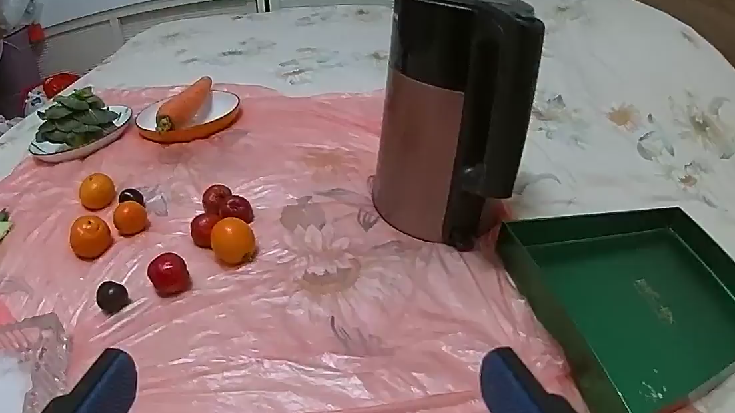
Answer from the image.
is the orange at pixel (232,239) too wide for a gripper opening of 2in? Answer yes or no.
no
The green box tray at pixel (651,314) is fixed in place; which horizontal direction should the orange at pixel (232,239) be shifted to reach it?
right
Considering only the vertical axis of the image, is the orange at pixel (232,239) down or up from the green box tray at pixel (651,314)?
up
